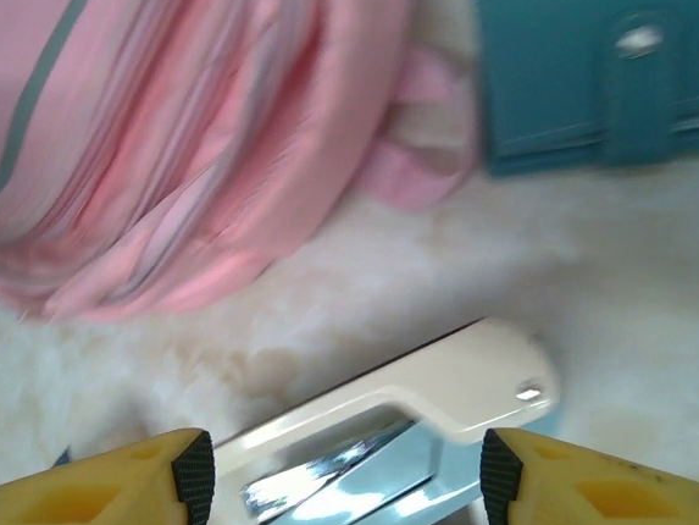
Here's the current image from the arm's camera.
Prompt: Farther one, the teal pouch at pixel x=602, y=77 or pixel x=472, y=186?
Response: Pixel x=472, y=186.

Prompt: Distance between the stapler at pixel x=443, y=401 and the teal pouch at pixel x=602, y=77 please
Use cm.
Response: 12.6 cm.

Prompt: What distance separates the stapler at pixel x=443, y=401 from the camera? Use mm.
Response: 156 mm.

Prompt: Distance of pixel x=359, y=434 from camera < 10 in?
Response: Yes.

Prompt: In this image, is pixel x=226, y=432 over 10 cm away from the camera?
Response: Yes.

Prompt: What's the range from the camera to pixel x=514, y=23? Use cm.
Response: 18.4 cm.

